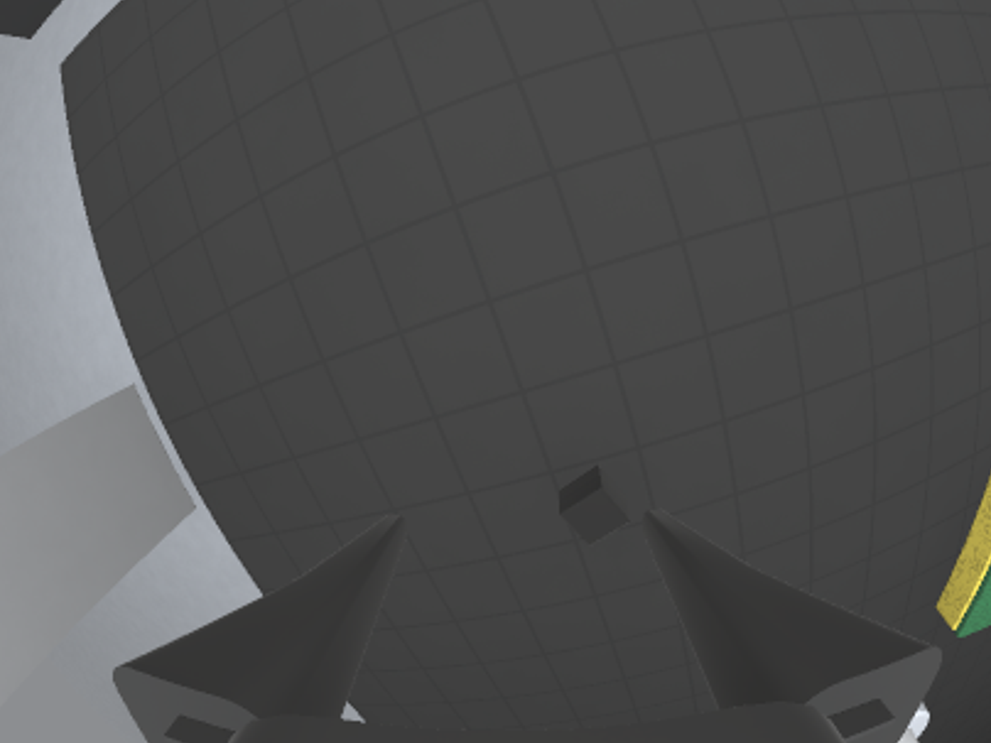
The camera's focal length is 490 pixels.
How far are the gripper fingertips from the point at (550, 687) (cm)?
approx. 16.9 centimeters
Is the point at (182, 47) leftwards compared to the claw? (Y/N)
Y
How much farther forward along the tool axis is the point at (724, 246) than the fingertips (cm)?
approx. 3.6 centimeters
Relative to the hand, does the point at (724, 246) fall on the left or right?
right
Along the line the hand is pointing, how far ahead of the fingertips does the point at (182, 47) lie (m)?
approx. 0.038 meters
